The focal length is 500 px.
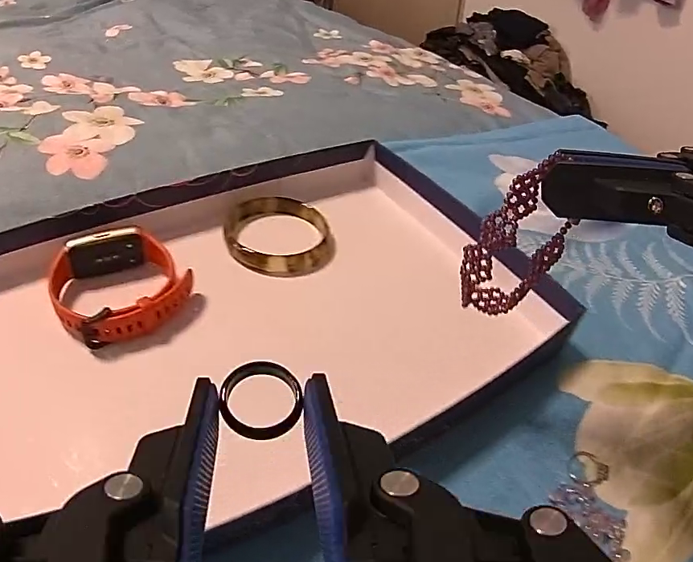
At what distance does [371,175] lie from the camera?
1.134 feet

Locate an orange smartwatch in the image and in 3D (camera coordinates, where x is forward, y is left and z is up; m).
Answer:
[119, 290], at (0.239, 0.117, -0.005)

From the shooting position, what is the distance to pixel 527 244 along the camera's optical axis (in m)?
0.32

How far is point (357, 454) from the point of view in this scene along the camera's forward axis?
0.310ft

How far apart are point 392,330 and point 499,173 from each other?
0.696ft

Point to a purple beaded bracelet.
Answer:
(505, 238)

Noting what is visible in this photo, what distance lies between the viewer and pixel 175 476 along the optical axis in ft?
0.27

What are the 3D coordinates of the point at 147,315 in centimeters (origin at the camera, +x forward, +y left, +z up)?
(21.3, 9.0, -1.6)

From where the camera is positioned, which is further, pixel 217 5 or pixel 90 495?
pixel 217 5

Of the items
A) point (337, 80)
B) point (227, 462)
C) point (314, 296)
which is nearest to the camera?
point (227, 462)

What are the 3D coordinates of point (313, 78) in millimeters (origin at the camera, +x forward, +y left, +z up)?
(742, 44, 322)

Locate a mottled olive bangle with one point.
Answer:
(278, 236)

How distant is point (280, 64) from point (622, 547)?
2.746ft

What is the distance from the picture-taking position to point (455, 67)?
0.89m

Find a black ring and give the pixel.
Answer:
(260, 405)

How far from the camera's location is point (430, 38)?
1.72 m

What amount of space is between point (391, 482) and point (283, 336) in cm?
15.8

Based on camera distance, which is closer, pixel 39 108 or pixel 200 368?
pixel 200 368

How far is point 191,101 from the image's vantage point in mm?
615

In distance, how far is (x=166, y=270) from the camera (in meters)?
0.24

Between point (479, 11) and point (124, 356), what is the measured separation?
2024 millimetres
